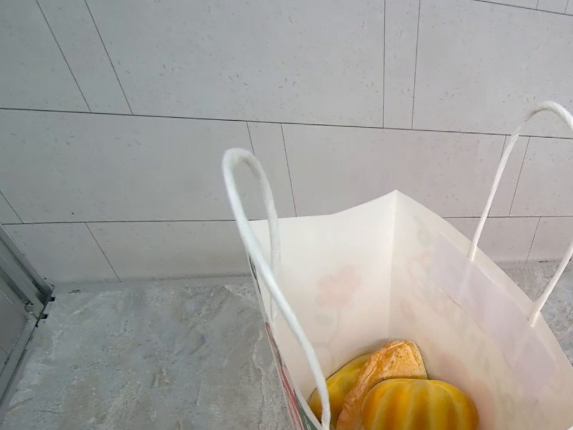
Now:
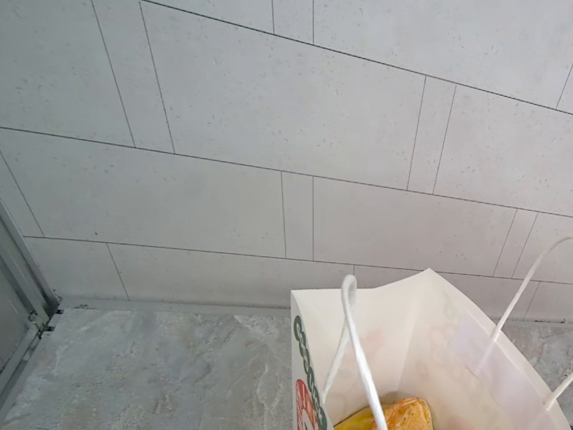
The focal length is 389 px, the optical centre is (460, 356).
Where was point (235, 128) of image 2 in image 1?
[188, 77]
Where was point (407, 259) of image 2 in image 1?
hidden
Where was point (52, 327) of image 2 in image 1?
[46, 314]
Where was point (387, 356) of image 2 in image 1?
[367, 298]
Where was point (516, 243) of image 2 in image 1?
[509, 176]
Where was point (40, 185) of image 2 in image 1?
[5, 166]
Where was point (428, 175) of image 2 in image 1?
[403, 108]
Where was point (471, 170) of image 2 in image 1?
[450, 96]
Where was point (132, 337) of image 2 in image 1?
[124, 316]
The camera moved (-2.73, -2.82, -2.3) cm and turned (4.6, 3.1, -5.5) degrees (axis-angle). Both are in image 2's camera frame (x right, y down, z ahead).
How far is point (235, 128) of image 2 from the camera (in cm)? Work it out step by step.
Same point in image 1: (188, 77)
Lens distortion: small, but non-square pixels can throw off triangulation
Depth by eye ~ 44.2 cm
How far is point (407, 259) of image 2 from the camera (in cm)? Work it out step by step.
Same point in image 1: hidden, so can't triangulate
Depth by eye ~ 62.1 cm
